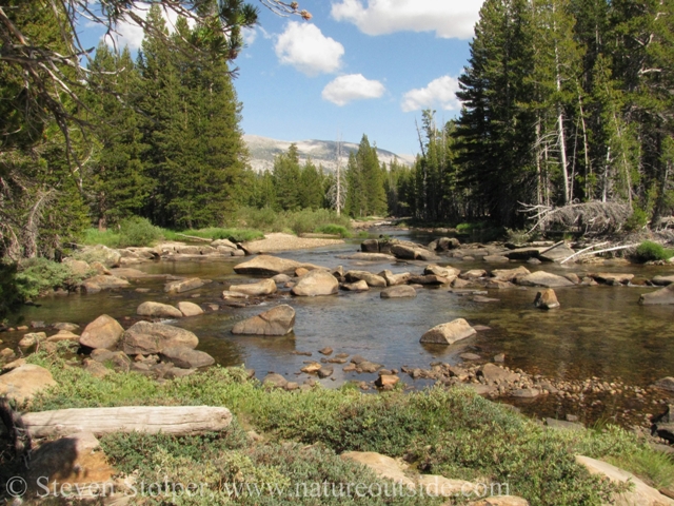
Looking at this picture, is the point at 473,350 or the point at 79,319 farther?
the point at 79,319

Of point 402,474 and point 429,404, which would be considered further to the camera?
point 429,404

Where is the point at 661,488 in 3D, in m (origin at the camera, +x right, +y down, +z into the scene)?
(3.12, 2.26, 5.02)

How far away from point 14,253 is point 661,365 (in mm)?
19433

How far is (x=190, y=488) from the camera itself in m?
4.17

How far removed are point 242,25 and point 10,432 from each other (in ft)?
15.2

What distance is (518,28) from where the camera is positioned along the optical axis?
3750 centimetres

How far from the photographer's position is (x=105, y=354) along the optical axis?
1169 cm

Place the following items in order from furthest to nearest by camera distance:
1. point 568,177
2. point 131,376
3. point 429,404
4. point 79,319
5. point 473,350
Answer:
point 568,177 > point 79,319 > point 473,350 > point 131,376 > point 429,404

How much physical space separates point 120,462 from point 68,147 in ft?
9.86

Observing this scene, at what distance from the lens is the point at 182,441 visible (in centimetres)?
549

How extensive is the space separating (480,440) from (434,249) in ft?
97.3

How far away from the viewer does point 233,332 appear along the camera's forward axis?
46.5 ft

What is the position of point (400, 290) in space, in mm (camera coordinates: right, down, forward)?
(2362, 1386, 19359)

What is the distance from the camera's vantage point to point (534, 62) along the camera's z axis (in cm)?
3422

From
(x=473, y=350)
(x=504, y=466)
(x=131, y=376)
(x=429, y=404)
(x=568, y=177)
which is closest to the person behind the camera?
(x=504, y=466)

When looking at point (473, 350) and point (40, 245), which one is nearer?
point (473, 350)

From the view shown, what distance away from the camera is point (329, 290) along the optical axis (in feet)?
65.6

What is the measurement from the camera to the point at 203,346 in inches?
513

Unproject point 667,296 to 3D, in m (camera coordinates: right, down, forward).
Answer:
(10.67, 1.41, 16.88)

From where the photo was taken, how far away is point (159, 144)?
4312 cm

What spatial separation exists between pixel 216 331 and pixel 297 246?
87.1ft

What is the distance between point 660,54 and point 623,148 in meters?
5.52
